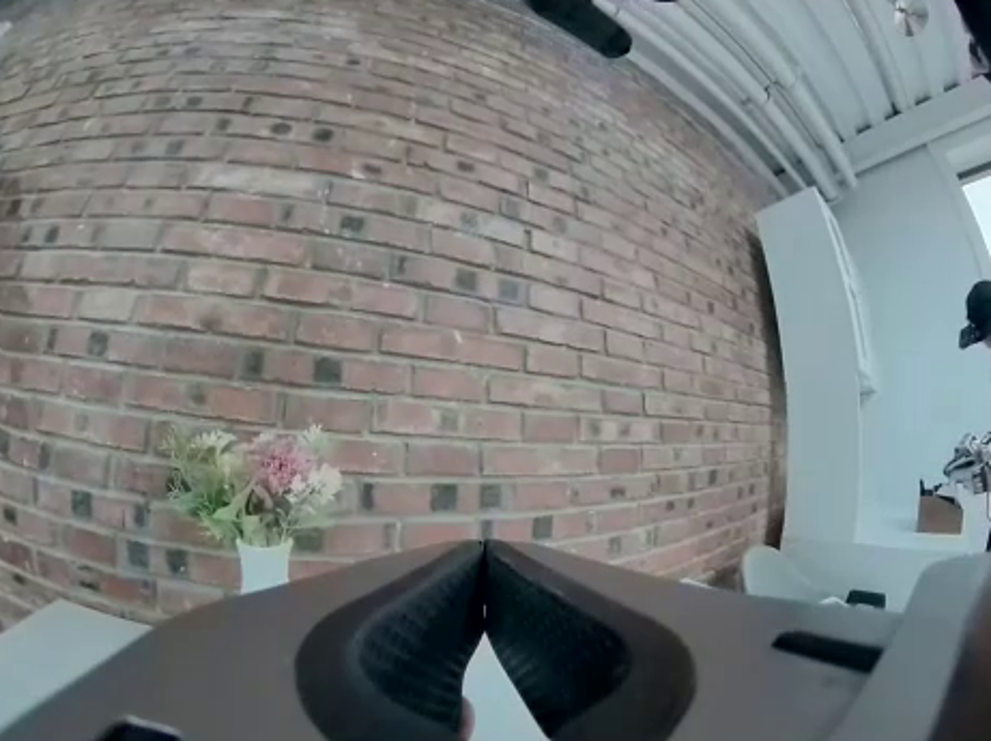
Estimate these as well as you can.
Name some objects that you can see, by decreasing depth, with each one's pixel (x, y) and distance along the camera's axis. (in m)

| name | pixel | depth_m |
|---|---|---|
| pink flower bouquet | [267, 490] | 0.277 |
| white vase | [261, 568] | 0.268 |

